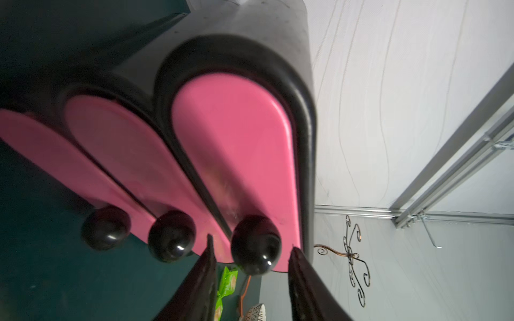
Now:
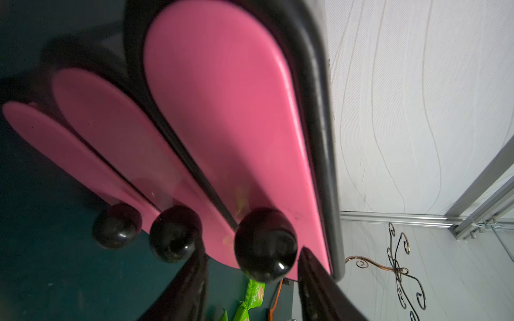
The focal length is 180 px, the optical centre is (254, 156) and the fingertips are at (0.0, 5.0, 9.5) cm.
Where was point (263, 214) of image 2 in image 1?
[255, 222]
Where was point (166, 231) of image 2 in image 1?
[165, 234]
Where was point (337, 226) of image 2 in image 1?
[311, 228]
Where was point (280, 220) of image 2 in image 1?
[269, 226]
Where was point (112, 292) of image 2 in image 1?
[95, 290]
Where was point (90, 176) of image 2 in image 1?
[80, 181]
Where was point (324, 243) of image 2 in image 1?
[299, 241]
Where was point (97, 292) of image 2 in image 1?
[80, 291]
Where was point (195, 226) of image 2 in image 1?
[191, 230]
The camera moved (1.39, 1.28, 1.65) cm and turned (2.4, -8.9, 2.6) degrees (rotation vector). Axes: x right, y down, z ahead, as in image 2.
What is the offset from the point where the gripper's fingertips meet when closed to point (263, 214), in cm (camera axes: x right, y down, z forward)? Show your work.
In image 1: (255, 222)
Lens distortion: small
Without the rotation = (255, 222) rotated by (-2.4, 8.9, -2.6) degrees = (287, 231)
Disparity in x = 287 - 263 = 24 px
Pixels from centre = 287 - 254 = 33 px
Depth = (focal length × move right - pixels from centre × move ahead) / disparity = (180 × 1.39 - 33 × 1.65) / 24 = (250.2 - 54.45) / 24 = 195.75 / 24 = 8.2 cm
Right of the camera = (x - centre x) × depth / focal length = (263 - 254) × 8.2 / 180 = 0.4 cm
Down from the camera = (y - centre y) × depth / focal length = (214 - 156) × 8.2 / 180 = 2.6 cm
From the fingertips = (right, down, depth) - fingertips = (0.4, 2.6, 8.2) - (0.0, 5.0, 9.5) = (0.4, -2.4, -1.3) cm
Between the fingers? no
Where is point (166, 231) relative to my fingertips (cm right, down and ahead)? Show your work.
In image 1: (165, 234)
Lens distortion: small
Without the rotation = (165, 234) rotated by (-2.4, 8.9, -2.6) degrees = (200, 241)
Disparity in x = 200 - 166 = 34 px
Pixels from centre = 200 - 254 = -54 px
Depth = (focal length × move right - pixels from centre × move ahead) / disparity = (180 × 1.39 - (-54) × 1.65) / 34 = (250.2 - (-89.1)) / 34 = 339.3 / 34 = 10.0 cm
Right of the camera ≈ -4.9 cm
Down from the camera ≈ 3.9 cm
From the fingertips = (right, down, depth) - fingertips = (-4.9, 3.9, 10.0) - (0.0, 5.0, 9.5) = (-4.9, -1.1, 0.5) cm
Between the fingers? maybe
